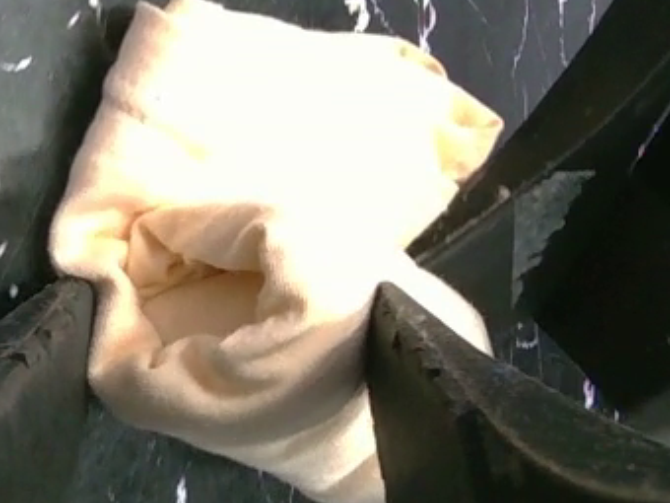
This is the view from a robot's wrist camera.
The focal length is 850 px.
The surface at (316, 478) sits 6.2 in from the camera.
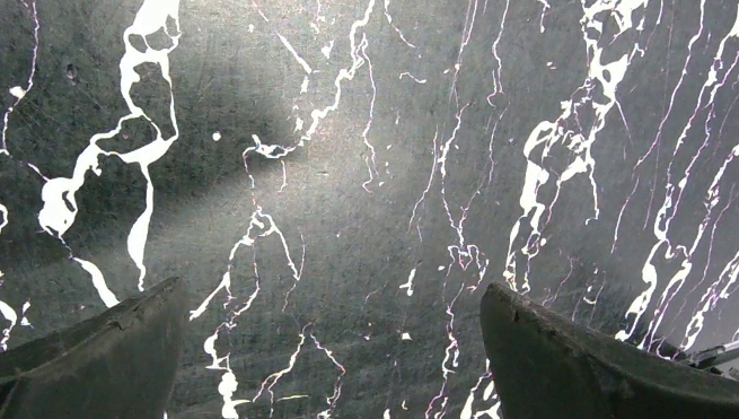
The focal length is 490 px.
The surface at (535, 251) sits 11.4 in from the camera.
